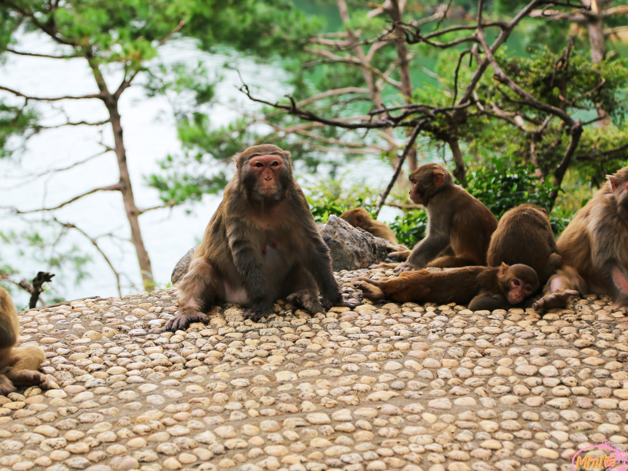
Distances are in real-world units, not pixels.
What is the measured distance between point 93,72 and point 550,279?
7.83m

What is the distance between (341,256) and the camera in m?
5.99

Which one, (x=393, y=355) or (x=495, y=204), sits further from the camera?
(x=495, y=204)

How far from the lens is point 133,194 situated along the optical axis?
38.2ft

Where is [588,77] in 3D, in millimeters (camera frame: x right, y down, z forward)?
(3387, -1962, 8943)

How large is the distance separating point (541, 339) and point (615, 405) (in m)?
0.82

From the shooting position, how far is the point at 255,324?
4.57 m

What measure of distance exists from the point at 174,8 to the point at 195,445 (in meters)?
8.36

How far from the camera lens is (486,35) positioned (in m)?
16.8

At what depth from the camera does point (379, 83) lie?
14713 mm

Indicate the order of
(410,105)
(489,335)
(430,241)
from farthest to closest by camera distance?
1. (410,105)
2. (430,241)
3. (489,335)

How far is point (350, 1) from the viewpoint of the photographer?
15.8m

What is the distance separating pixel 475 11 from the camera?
23.8 meters

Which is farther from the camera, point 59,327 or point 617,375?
point 59,327

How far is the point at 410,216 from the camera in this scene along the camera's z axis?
779 centimetres

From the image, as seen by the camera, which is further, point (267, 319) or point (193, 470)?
point (267, 319)

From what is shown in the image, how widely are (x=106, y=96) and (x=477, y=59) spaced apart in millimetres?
5874

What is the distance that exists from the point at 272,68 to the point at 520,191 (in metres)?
13.4

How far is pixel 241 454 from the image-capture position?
122 inches

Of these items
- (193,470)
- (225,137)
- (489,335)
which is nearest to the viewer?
(193,470)

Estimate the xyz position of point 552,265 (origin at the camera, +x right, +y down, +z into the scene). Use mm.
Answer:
(1594, 199, 4879)

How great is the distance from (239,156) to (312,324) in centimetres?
119

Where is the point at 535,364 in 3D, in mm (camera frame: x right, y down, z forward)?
(1195, 699, 3953)
